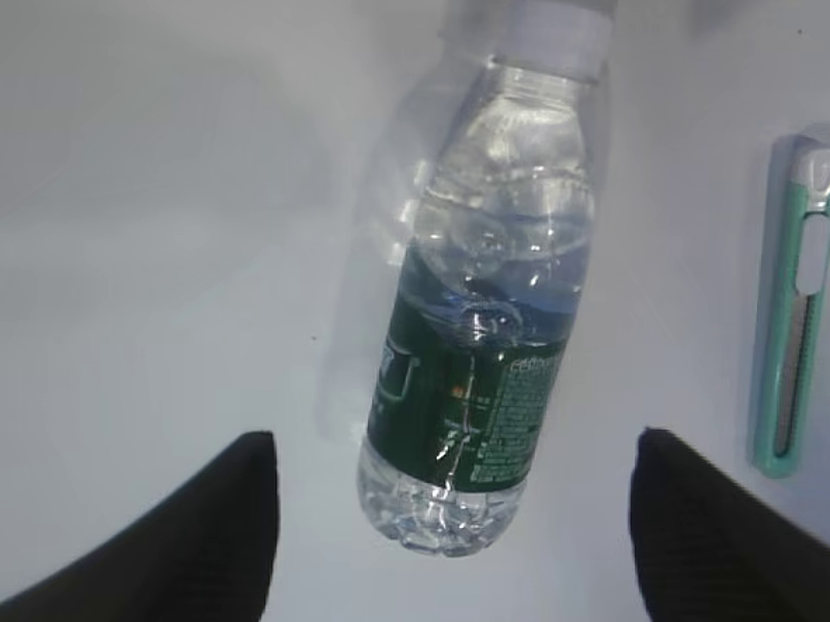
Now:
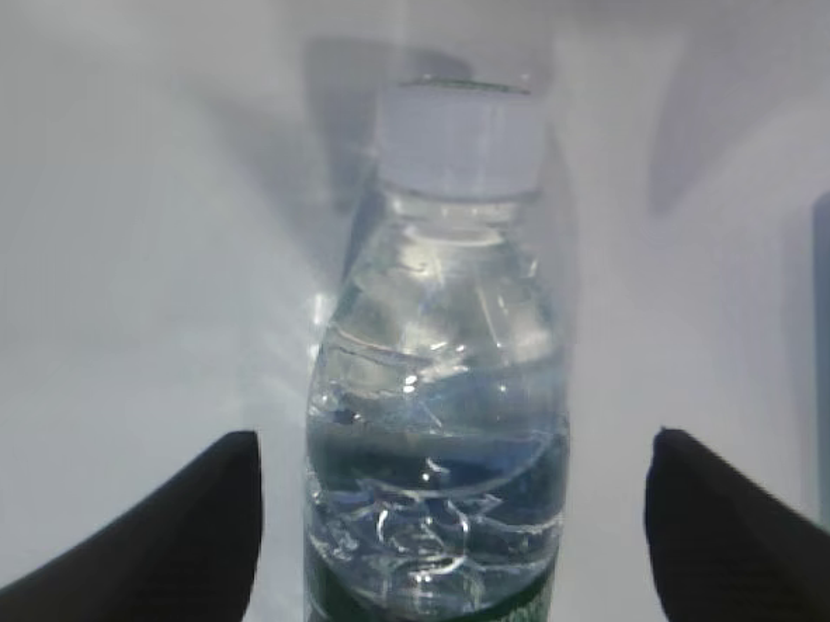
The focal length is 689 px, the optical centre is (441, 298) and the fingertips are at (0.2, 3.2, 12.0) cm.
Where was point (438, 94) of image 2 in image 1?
[551, 1]
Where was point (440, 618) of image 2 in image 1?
[489, 348]
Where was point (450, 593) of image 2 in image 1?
[499, 330]
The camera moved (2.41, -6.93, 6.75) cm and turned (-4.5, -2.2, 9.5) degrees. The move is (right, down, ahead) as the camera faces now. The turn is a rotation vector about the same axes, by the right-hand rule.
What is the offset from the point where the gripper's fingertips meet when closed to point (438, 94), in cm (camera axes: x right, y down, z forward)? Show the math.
Match in image 1: (551, 1)
Lens distortion: small
Corrected for the turn = (551, 1) rotated by (4.5, 2.2, -9.5) degrees = (525, -85)
Disparity in y = -85 - 94 = -179 px
Pixels from centre = -85 - 298 = -383 px
Depth = (focal length · move down - pixels from centre · move ahead) / disparity = (689 · (-6.93) - (-383) · 6.75) / (-179) = (-4774.77 - (-2585.25)) / (-179) = -2189.52 / (-179) = 12.2 cm
Right of the camera = (x - centre x) · depth / focal length = (438 - 441) · 12.2 / 689 = -0.1 cm
Down from the camera = (y - centre y) · depth / focal length = (94 - 298) · 12.2 / 689 = -3.6 cm
Offset = (right, down, depth) - fingertips = (-0.1, -3.6, 12.2) - (0.2, 3.2, 12.0) = (-0.3, -6.8, 0.2) cm
Would closing now pinch that exact spot? no
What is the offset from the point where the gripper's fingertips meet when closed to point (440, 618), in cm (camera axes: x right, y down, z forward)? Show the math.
Match in image 1: (489, 348)
Lens distortion: small
Corrected for the turn = (489, 348) rotated by (4.5, 2.2, -9.5) degrees = (519, 283)
Disparity in y = 283 - 618 = -335 px
Pixels from centre = 283 - 298 = -15 px
Depth = (focal length · move down - pixels from centre · move ahead) / disparity = (689 · (-6.93) - (-15) · 6.75) / (-335) = (-4774.77 - (-101.25)) / (-335) = -4673.52 / (-335) = 14.0 cm
Right of the camera = (x - centre x) · depth / focal length = (440 - 441) · 14.0 / 689 = 0.0 cm
Down from the camera = (y - centre y) · depth / focal length = (618 - 298) · 14.0 / 689 = 6.5 cm
Offset = (right, down, depth) - fingertips = (0.0, 6.5, 14.0) - (0.2, 3.2, 12.0) = (-0.2, 3.3, 2.0) cm
Would closing now pinch that exact spot? no
